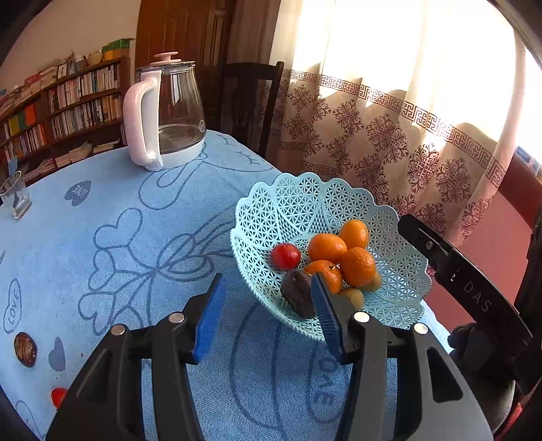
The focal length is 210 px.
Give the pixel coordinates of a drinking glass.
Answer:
[15, 198]

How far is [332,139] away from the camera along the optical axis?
0.80 m

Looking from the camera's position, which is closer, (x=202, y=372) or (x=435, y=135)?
(x=202, y=372)

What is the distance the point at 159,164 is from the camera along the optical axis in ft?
1.02

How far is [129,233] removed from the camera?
213 mm

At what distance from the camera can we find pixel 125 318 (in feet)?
0.47

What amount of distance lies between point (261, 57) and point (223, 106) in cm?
47.8

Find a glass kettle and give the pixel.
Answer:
[166,112]

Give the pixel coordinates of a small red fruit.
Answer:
[58, 396]

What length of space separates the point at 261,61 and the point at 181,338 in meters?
1.62

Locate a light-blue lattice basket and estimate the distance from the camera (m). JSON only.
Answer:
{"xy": [305, 200], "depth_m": 0.267}

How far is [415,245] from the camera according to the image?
121mm

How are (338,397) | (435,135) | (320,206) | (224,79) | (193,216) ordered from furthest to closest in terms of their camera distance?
(224,79) > (435,135) > (320,206) > (193,216) > (338,397)

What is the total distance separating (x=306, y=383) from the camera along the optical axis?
0.13 m

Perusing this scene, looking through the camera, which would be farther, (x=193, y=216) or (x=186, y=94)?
(x=186, y=94)

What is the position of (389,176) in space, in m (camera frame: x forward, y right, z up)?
(0.554, 0.370, 0.145)

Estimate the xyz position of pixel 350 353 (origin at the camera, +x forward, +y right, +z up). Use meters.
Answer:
(0.060, 0.029, -0.046)

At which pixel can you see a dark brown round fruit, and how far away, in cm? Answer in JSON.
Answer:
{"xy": [298, 293], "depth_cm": 14.7}

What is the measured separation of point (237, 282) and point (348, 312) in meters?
0.14

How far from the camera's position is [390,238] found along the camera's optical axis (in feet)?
0.76

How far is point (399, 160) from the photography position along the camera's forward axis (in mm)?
507

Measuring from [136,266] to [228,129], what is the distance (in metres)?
1.27
